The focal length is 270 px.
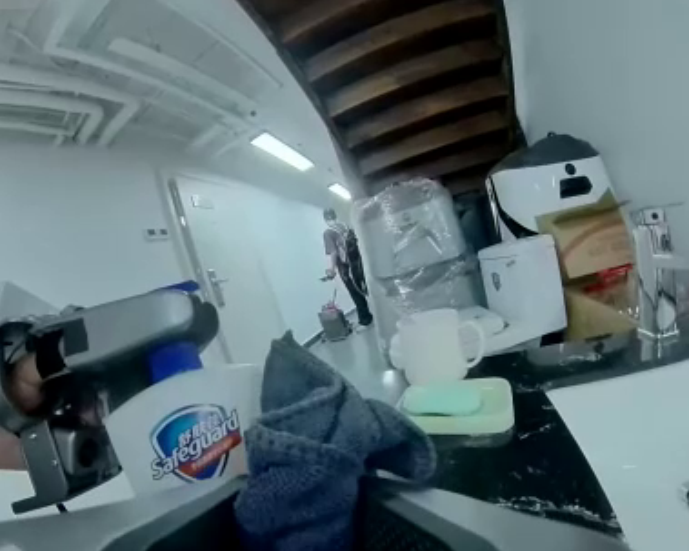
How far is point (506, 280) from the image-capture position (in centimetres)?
96.4

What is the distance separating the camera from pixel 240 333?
7.313 ft

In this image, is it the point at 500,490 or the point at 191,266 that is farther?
the point at 191,266

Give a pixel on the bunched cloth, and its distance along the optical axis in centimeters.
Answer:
[317,475], 6.7 centimeters

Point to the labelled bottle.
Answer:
(189,439)

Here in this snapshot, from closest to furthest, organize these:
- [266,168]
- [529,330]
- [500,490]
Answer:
[500,490] → [529,330] → [266,168]

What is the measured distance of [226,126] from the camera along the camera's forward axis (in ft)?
7.34

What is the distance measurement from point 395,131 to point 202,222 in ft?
5.51

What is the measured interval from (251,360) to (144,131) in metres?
2.18

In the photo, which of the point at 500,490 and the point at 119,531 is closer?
the point at 119,531

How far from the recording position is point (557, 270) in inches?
33.93

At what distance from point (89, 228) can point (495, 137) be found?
2925mm

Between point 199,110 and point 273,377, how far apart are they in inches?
102.93

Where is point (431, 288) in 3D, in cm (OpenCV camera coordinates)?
(42.5, 5.3, 134.2)

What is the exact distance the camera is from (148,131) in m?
1.92

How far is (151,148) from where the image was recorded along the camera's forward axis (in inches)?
76.63

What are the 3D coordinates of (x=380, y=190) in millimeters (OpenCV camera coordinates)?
(304, -712, 2336)

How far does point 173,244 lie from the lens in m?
1.91

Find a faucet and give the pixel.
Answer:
(649,293)

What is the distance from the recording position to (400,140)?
6.886ft
